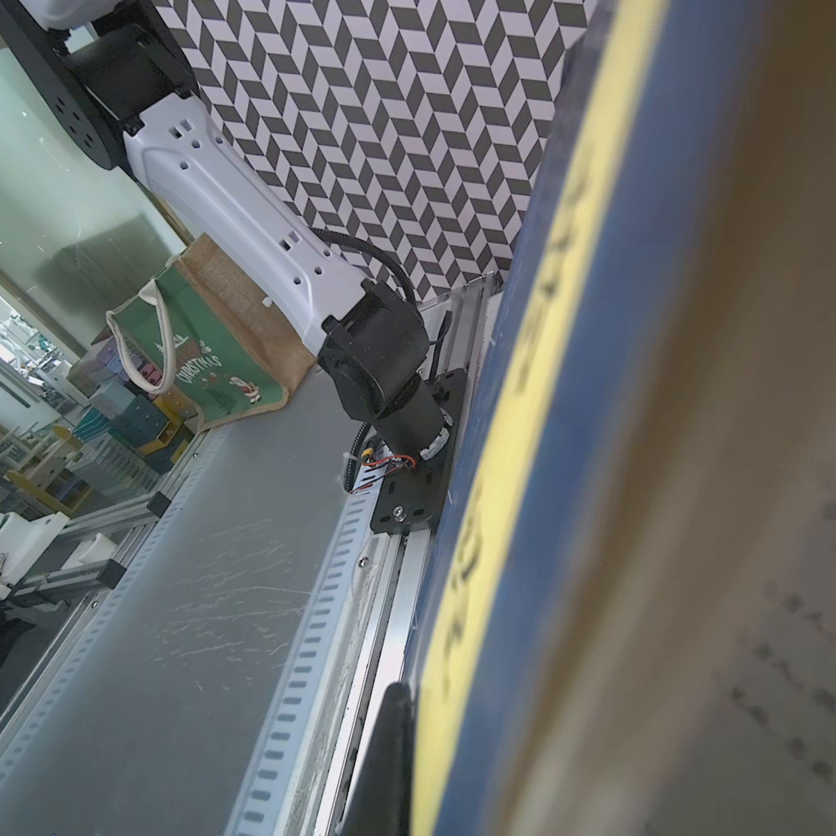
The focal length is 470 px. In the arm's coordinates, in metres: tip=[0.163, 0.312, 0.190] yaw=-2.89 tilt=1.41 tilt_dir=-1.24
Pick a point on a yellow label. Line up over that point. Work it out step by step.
Yellow label: pixel (440, 744)
Going straight down, the gripper lands: below the picture
Error right in the picture ~ 0.017 m
Error up in the picture ~ -0.016 m, after correcting for the viewing angle (in raw pixels, the point is above the landing spot)
Picture right, in the arm's axes = (cos(yaw), sin(yaw)) = (cos(-2.89), sin(-2.89)) = (-0.969, -0.249)
Picture up, in the arm's axes = (-sin(yaw), cos(yaw)) = (0.249, -0.969)
Move = error right * picture right + error up * picture up = 0.017 * (-0.969, -0.249) + (-0.016) * (0.249, -0.969) = (-0.020, 0.011) m
New position = tip + move = (0.163, 0.312) + (-0.020, 0.011) = (0.143, 0.323) m
Distance to move = sqrt((-0.020)**2 + 0.011**2) = 0.023 m
Lined up to begin with (within 0.02 m)? 0.023 >= 0.02, so no
